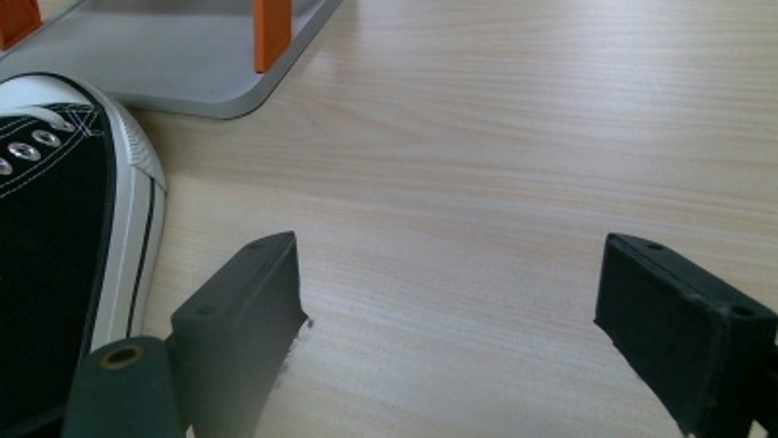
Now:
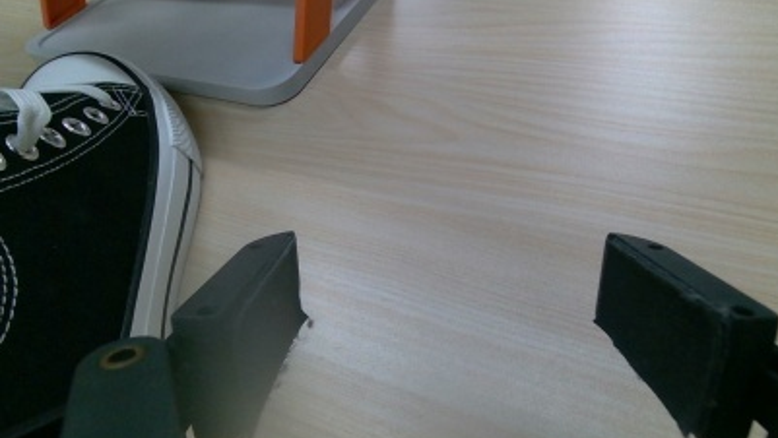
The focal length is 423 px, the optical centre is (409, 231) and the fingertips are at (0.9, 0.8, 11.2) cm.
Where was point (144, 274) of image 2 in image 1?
[103, 297]
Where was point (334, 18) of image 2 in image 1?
[295, 25]
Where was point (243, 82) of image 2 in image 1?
[203, 95]
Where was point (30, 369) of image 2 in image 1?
out of view
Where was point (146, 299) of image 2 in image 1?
[106, 322]
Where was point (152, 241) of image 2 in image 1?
[112, 263]
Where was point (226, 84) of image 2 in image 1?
[185, 98]
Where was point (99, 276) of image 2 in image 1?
[53, 303]
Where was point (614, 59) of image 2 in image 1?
[576, 53]
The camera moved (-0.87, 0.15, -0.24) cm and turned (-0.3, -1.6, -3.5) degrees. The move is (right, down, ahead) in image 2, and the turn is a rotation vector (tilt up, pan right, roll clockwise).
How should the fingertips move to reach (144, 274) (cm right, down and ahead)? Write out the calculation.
Same point in image 1: (103, 297)
Lens distortion: small
With the camera's turn undone = (103, 297) rotated by (0.3, 1.6, 3.5) degrees = (118, 275)
Disparity in x = 118 - 144 = -26 px
Pixels from centre = 118 - 409 = -291 px
Depth = (focal length · move right - pixels from centre · move ahead) / disparity = (423 · (-0.87) - (-291) · (-0.24)) / (-26) = (-368.01 - 69.84) / (-26) = -437.85 / (-26) = 16.8 cm
Right of the camera = (x - centre x) · depth / focal length = (144 - 409) · 16.8 / 423 = -10.5 cm
Down from the camera = (y - centre y) · depth / focal length = (274 - 231) · 16.8 / 423 = 1.7 cm
From the fingertips = (right, down, depth) - fingertips = (-10.5, 1.7, 16.8) - (0.9, 0.8, 11.2) = (-11.4, 0.9, 5.6) cm
Would the fingertips close on that exact spot? no
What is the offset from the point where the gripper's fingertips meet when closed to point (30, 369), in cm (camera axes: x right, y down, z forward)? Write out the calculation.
Same point in image 1: out of view, so can't triangulate
Estimated depth ≈ 11.7 cm
Right of the camera = (x - centre x) · depth / focal length = (30 - 409) · 11.7 / 423 = -10.5 cm
Down from the camera = (y - centre y) · depth / focal length = (369 - 231) · 11.7 / 423 = 3.8 cm
From the fingertips = (right, down, depth) - fingertips = (-10.5, 3.8, 11.7) - (0.9, 0.8, 11.2) = (-11.4, 3.0, 0.5) cm
Would the fingertips close on that exact spot? no
